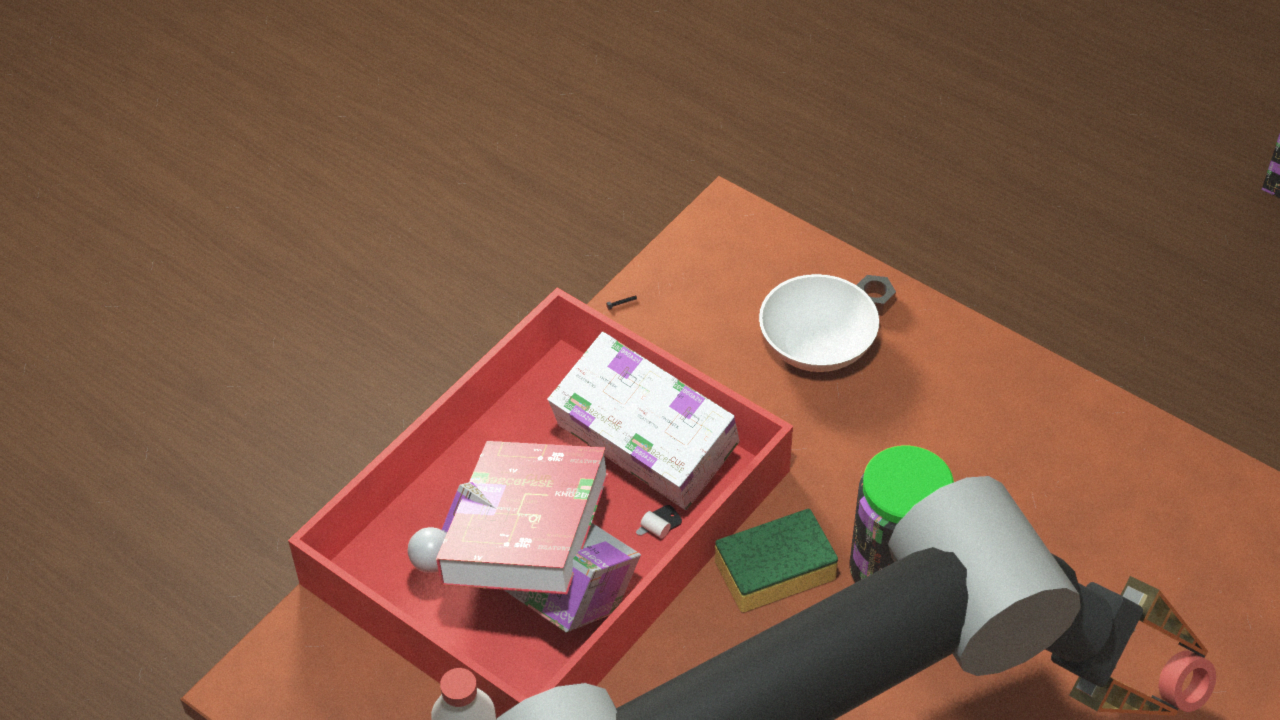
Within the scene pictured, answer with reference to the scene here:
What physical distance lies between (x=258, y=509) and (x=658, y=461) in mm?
1001

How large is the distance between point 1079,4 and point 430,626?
1972 mm

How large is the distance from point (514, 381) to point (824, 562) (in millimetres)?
396

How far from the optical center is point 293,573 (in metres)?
2.706

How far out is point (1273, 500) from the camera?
2.005 m

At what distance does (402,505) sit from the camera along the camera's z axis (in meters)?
2.010

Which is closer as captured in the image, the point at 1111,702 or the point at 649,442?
the point at 1111,702

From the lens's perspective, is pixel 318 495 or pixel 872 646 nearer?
pixel 872 646

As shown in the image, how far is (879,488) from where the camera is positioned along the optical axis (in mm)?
1839

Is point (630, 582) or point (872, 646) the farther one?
point (630, 582)

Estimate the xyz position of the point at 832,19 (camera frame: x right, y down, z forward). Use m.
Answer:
(0.326, -0.576, 3.405)

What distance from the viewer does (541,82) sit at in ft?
10.874

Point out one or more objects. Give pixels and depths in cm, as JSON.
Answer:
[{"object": "cap", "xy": [655, 524], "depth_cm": 196.9}, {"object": "bowl", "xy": [818, 322], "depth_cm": 215.5}]

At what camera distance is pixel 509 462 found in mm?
1930

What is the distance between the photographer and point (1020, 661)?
158.4cm

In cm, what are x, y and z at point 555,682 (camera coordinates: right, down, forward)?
(-7.5, 28.8, 179.7)

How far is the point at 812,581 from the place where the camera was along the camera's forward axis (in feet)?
6.347

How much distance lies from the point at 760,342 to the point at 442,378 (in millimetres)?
879
